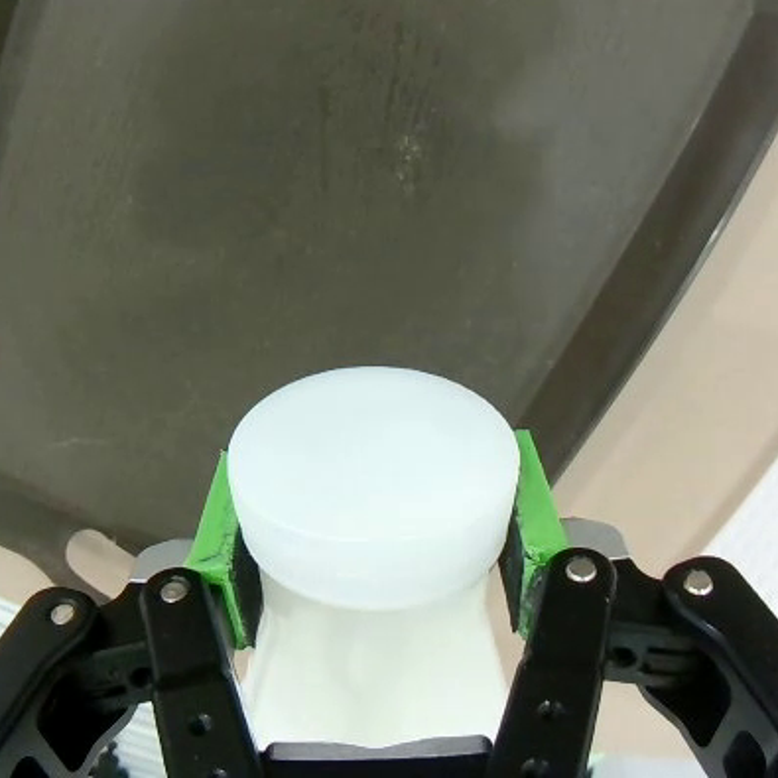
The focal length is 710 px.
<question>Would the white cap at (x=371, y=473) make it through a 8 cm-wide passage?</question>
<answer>Yes.</answer>
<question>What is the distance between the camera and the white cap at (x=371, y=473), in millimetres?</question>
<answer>118 mm or so.</answer>
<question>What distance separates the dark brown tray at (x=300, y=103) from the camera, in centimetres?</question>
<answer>Roughly 24.4 cm.</answer>
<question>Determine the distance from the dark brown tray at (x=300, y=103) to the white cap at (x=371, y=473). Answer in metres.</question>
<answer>Best guess: 0.164 m.</answer>
